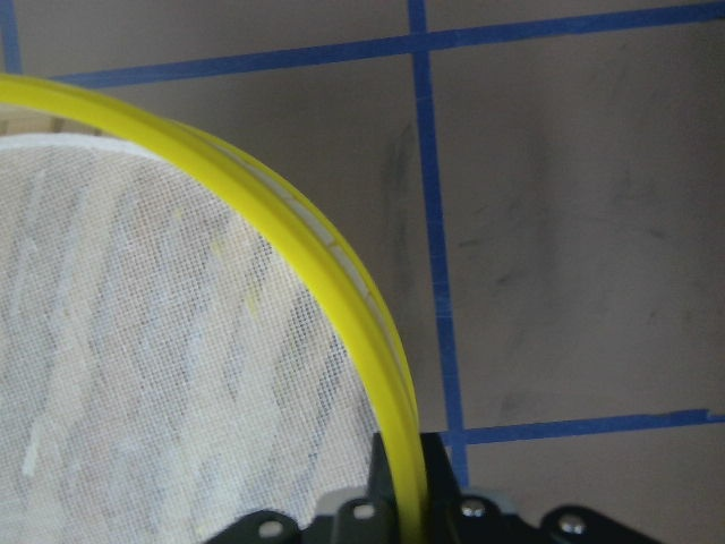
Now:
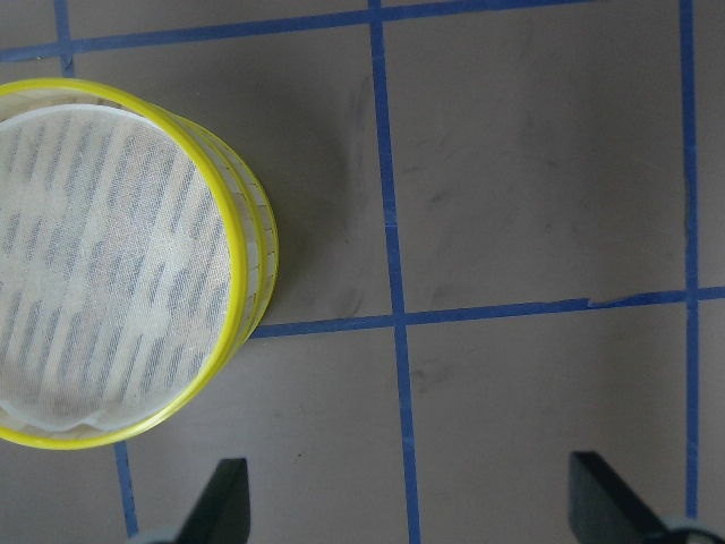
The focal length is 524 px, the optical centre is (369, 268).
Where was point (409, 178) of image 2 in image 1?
[467, 254]
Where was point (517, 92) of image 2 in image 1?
[609, 139]
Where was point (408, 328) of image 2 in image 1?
[469, 448]
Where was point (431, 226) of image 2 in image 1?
[496, 316]
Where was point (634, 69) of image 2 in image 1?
out of view
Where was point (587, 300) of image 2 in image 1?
[706, 412]
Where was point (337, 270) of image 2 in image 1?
hidden
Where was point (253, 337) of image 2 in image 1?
hidden
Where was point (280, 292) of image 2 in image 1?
hidden
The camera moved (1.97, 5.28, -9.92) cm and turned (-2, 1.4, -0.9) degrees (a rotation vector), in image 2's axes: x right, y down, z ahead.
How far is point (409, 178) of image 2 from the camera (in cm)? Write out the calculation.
Match in image 1: (467, 254)
Lens distortion: small
Corrected for the turn = (467, 254) rotated by (2, -1.4, 0.9) degrees = (454, 237)
Disparity in y = 237 - 178 = 59 px
Pixels from centre = 237 - 268 = -31 px
Depth = (focal length * move down - pixels from centre * move ahead) / disparity = (524 * 5.28 - (-31) * (-9.92)) / 59 = (2766.72 - 307.52) / 59 = 2459.2 / 59 = 41.7 cm
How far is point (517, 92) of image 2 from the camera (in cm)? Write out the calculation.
Match in image 1: (609, 139)
Lens distortion: small
Corrected for the turn = (609, 139) rotated by (2, -1.4, 0.9) degrees = (598, 125)
Disparity in x = 598 - 517 = 81 px
Pixels from centre = 598 - 369 = 229 px
Depth = (focal length * move right - pixels from centre * move ahead) / disparity = (524 * 1.97 - 229 * (-9.92)) / 81 = (1032.28 - (-2271.68)) / 81 = 3303.96 / 81 = 40.8 cm
